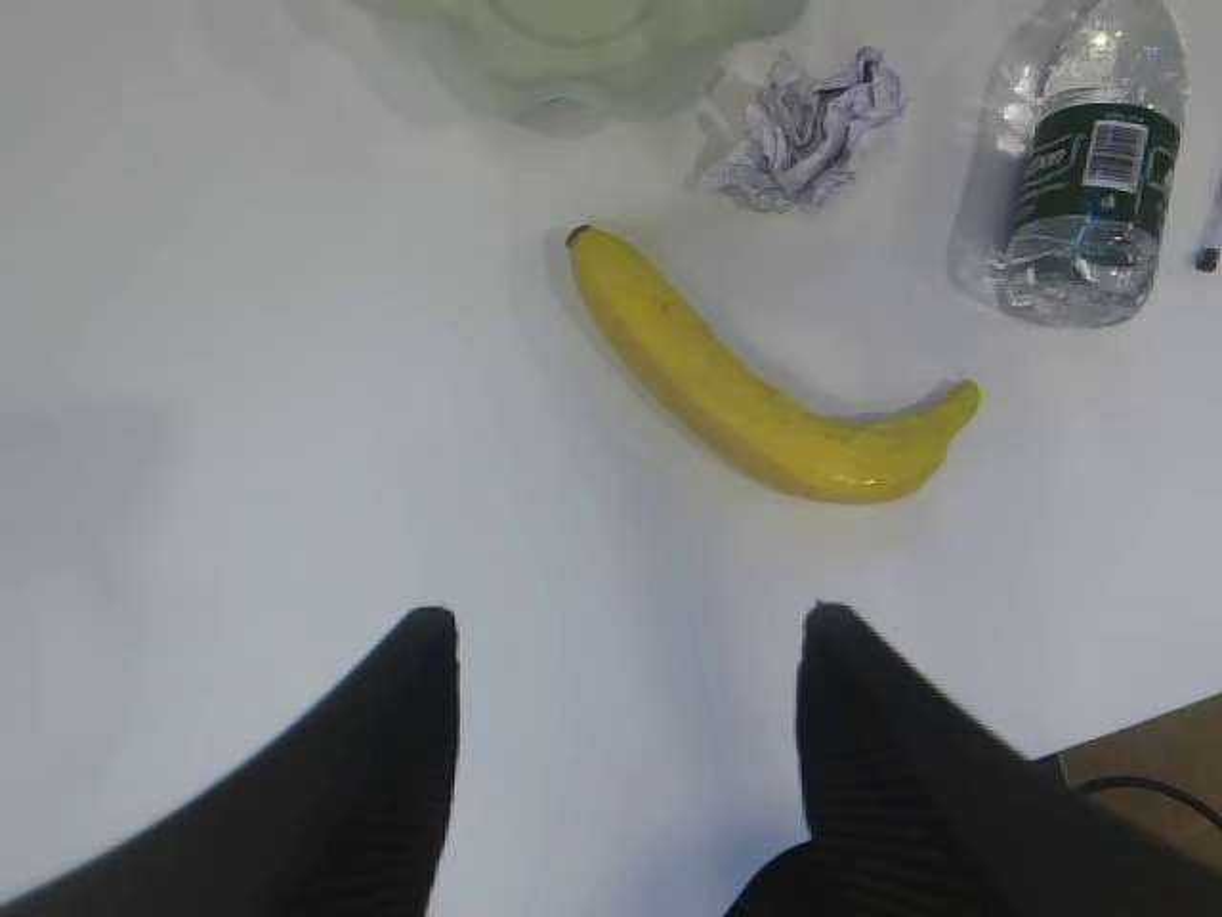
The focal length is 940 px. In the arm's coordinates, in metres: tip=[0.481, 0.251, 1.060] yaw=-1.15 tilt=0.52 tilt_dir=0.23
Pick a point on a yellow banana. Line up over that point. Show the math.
Yellow banana: at (755, 379)
Where the gripper would land: (547, 596)
Offset right in the picture ~ 0.084 m
Offset up in the picture ~ 0.092 m
Picture right, in the arm's axes = (cos(yaw), sin(yaw)) = (cos(-1.15), sin(-1.15)) = (0.408, -0.913)
Picture up, in the arm's axes = (-sin(yaw), cos(yaw)) = (0.913, 0.408)
Move = offset right * picture right + offset up * picture up = 0.084 * (0.408, -0.913) + 0.092 * (0.913, 0.408) = (0.118, -0.039) m
Goal = tip + move = (0.481, 0.251) + (0.118, -0.039) = (0.599, 0.212) m
Distance to move = sqrt(0.118**2 + (-0.039)**2) = 0.124 m
Lined up already (within 0.02 m)? 0.124 >= 0.02, so no
